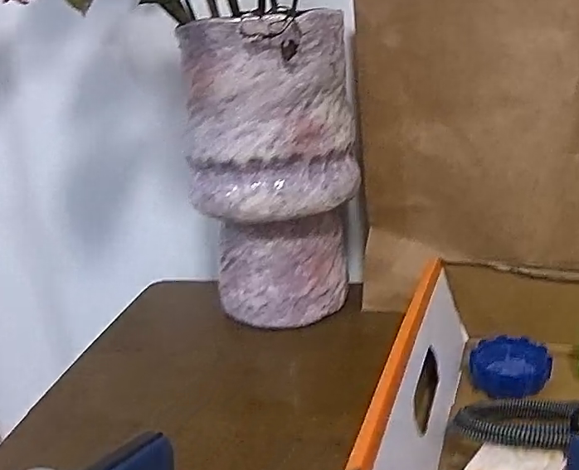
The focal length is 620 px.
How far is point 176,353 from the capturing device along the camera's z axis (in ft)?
1.53

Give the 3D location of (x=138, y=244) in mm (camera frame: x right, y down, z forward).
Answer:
(-158, 9, 634)

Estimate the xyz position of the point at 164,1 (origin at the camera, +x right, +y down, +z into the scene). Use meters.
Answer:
(-0.091, -0.165, 0.410)

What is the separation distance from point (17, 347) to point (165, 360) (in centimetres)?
38.7

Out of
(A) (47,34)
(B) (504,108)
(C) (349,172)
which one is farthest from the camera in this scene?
(A) (47,34)

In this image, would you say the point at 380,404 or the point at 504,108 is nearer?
the point at 380,404

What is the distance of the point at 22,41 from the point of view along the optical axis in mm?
590

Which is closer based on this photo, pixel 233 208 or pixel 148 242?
pixel 233 208

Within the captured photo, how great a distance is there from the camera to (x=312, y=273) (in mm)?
479

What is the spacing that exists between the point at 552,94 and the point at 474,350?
0.20 metres

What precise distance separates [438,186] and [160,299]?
0.890 ft

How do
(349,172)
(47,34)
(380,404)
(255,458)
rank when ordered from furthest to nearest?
(47,34) → (349,172) → (255,458) → (380,404)

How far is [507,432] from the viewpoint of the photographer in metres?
0.28

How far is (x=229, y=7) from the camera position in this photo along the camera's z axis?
401mm

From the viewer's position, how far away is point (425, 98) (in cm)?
45.4

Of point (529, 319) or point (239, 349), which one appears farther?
point (239, 349)

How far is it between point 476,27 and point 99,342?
0.39 metres

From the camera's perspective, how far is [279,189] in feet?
1.42

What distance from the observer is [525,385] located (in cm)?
35.6

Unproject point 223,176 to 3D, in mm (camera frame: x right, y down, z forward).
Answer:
(-47, -42, 441)

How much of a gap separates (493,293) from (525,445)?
15.5 centimetres

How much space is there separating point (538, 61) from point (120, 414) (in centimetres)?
38.6

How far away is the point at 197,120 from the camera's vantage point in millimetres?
440
